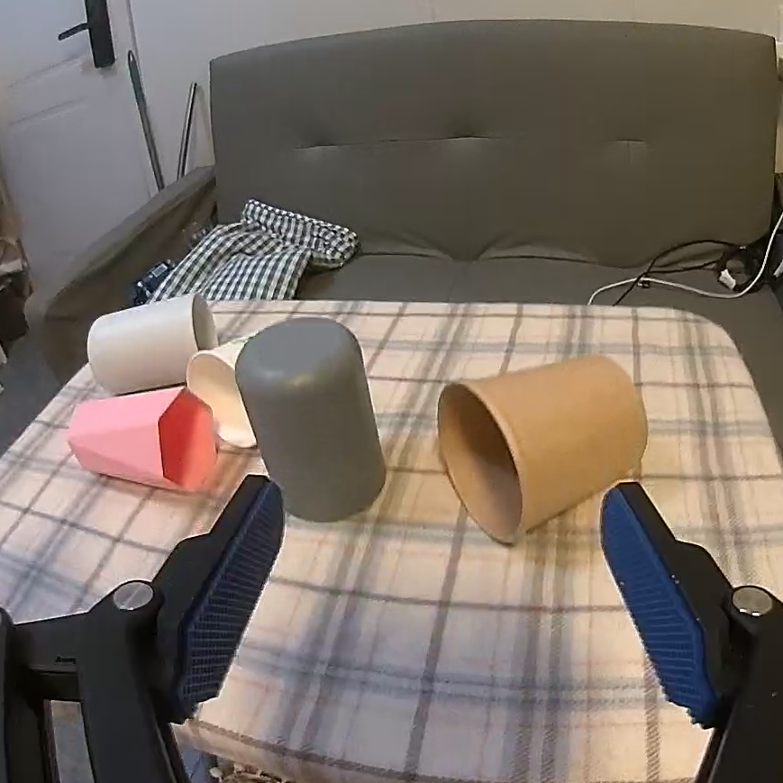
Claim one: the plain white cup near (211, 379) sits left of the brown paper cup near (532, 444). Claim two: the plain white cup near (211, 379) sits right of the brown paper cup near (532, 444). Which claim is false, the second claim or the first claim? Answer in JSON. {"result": "the second claim"}
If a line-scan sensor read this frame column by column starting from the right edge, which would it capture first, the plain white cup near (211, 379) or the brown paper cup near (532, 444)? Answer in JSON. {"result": "the brown paper cup"}
